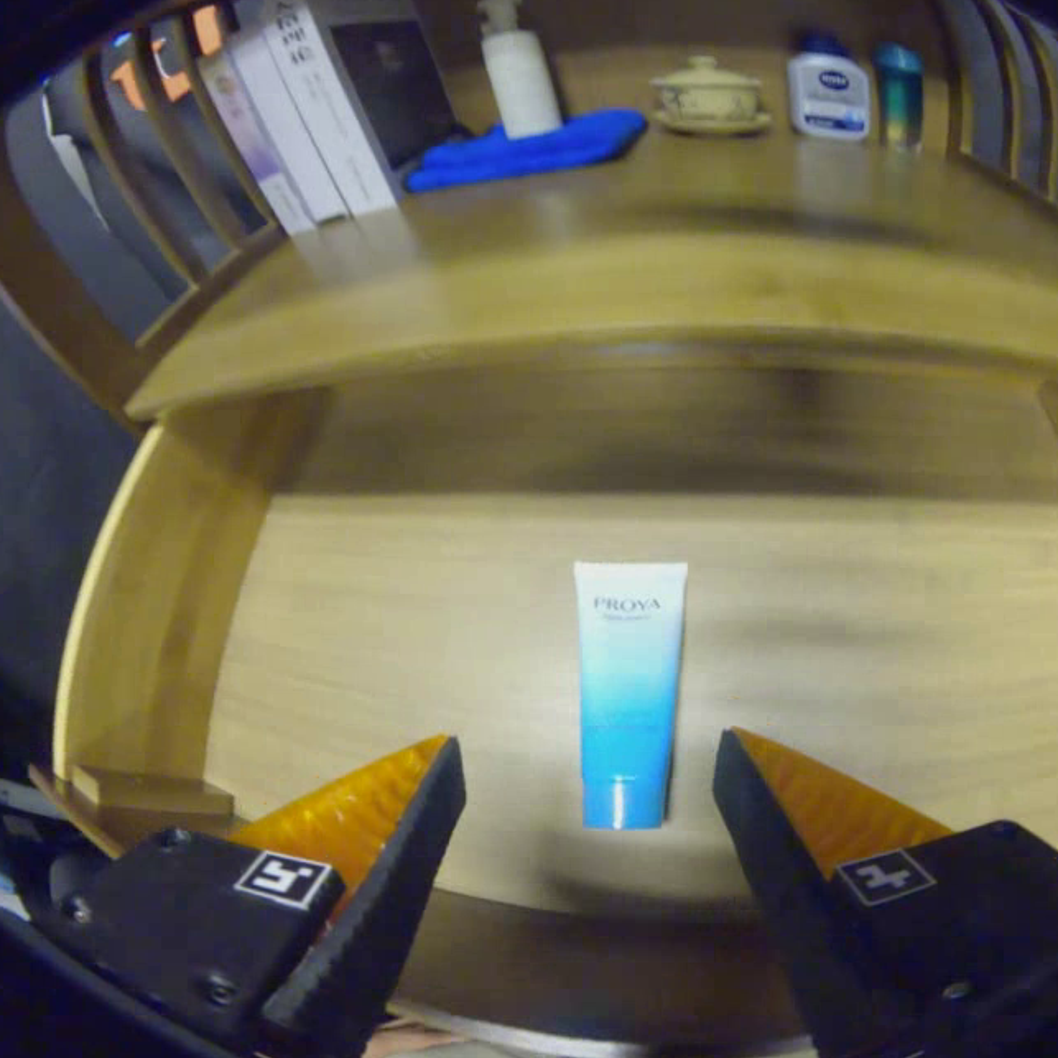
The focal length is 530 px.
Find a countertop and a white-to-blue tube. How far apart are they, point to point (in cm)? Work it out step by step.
Countertop: pixel (680, 288), depth ≈ 14.7 cm
White-to-blue tube: pixel (629, 690), depth ≈ 19.2 cm
Difference in the image plane ≈ 15.5 cm
Depth difference = 19.2 - 14.7 = 4.5 cm
Distance = √(difference in the image plane² + depth difference²) = √(15.5² + 4.5²) = 16.1 cm
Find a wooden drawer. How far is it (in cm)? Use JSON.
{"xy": [157, 594], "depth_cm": 19.4}
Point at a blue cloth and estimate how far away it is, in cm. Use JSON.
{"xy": [525, 150], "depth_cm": 23.7}
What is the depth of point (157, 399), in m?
0.19
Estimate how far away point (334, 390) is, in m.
0.32
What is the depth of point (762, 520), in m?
0.23
